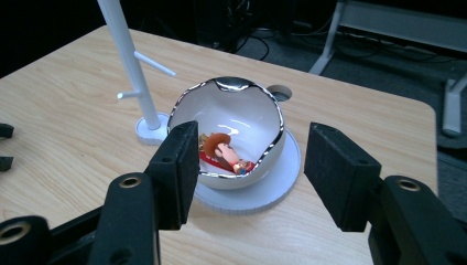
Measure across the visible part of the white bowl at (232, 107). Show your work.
Real size ≈ 13.2 cm
Opposite edges: (202, 83), (260, 178)
Size in the image = √((260 − 202)² + (178 − 83)²) = 111 px
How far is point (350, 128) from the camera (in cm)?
37.8
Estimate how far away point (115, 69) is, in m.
0.514
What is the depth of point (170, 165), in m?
0.071
